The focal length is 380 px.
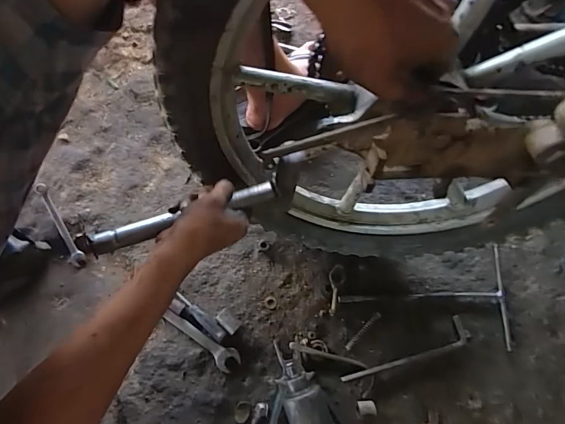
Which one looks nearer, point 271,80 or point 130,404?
point 271,80

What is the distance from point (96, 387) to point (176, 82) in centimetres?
32.6

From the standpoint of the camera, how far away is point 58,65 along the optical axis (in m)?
0.317

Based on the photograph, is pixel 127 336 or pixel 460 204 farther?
pixel 460 204

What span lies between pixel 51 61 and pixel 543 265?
833 mm

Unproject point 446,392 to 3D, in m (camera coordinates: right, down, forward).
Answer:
(0.265, 0.295, 0.651)

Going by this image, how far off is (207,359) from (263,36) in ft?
1.737

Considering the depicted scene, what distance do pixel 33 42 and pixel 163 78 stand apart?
0.126 meters

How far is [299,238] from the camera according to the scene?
2.060ft

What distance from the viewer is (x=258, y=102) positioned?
0.659m

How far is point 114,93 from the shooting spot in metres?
0.730

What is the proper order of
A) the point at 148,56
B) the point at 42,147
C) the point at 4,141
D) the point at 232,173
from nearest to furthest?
the point at 4,141 < the point at 42,147 < the point at 232,173 < the point at 148,56

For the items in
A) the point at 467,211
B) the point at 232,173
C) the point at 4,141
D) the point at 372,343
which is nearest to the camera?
the point at 4,141

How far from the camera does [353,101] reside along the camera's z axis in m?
0.443

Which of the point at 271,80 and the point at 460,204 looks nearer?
the point at 271,80

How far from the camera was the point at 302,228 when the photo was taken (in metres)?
0.614

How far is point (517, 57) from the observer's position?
1.302 ft

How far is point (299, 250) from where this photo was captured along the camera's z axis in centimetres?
69.1

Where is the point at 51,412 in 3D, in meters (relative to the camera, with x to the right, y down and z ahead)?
(-0.218, 0.190, 0.331)

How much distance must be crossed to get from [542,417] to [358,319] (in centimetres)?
32.3

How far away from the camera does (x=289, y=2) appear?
0.859 metres

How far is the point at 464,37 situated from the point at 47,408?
1.714 ft

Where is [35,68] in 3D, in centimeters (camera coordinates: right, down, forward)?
(-21.6, -12.5, 30.9)
